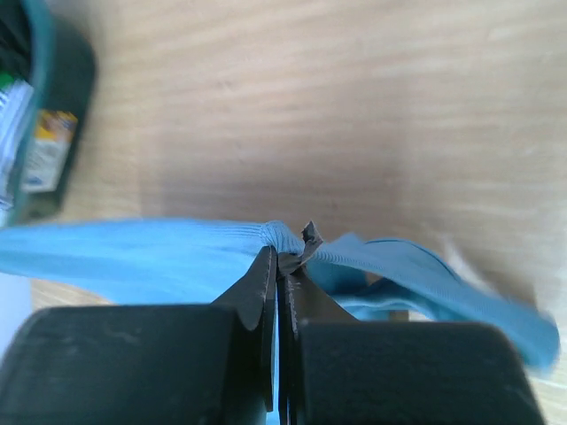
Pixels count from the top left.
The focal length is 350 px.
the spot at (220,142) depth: 38 centimeters.
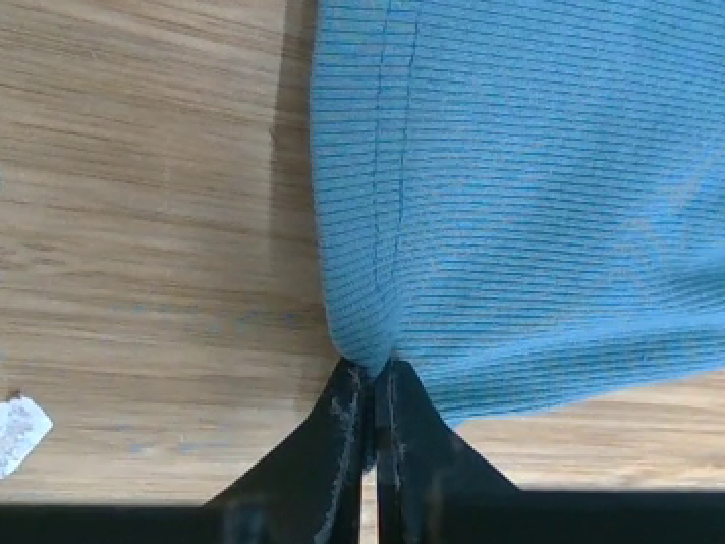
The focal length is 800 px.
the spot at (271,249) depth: 14 centimeters.
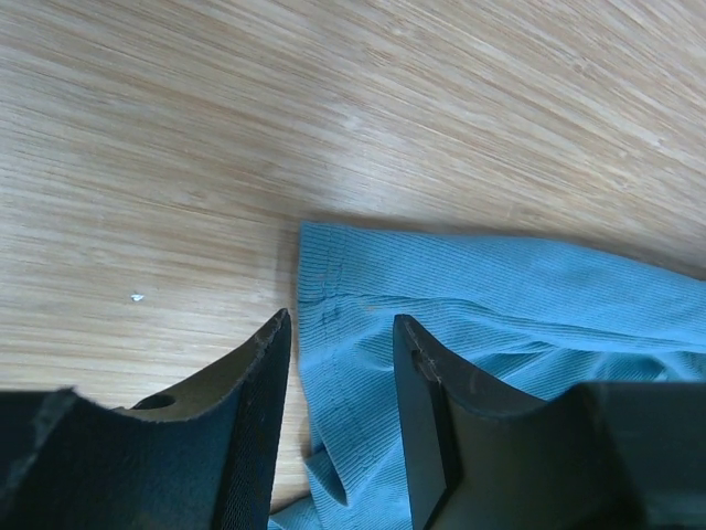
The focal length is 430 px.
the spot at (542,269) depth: 19 centimeters.
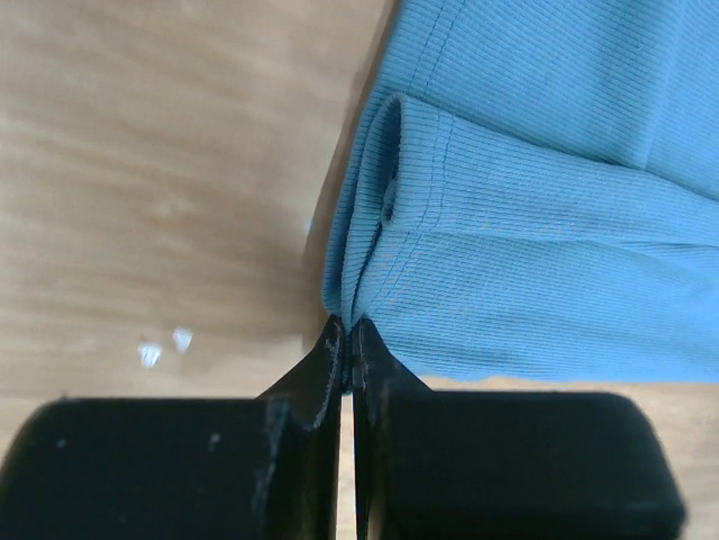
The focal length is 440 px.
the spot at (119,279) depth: 12 centimeters.
